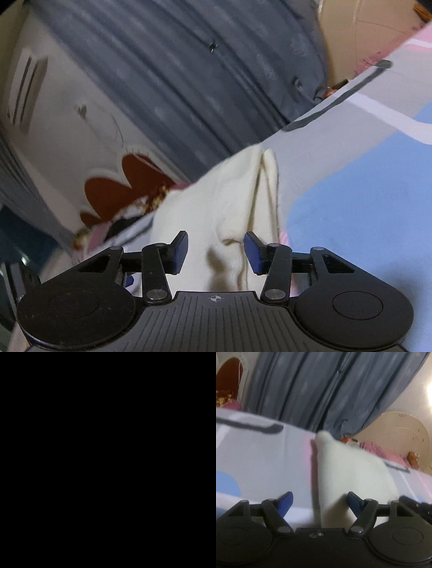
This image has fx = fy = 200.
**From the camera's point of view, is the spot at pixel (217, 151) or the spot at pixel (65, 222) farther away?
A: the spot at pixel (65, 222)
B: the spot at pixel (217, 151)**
A

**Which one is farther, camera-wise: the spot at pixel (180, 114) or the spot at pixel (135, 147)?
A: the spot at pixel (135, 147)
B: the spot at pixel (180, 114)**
A

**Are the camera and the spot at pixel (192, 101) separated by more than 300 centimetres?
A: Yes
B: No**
B

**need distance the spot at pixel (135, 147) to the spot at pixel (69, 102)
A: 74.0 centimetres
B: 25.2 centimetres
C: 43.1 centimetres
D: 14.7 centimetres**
A

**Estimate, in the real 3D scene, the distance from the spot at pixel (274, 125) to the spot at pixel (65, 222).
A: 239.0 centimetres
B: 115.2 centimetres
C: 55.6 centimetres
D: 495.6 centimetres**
A

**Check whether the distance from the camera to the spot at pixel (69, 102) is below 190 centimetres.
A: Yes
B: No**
A

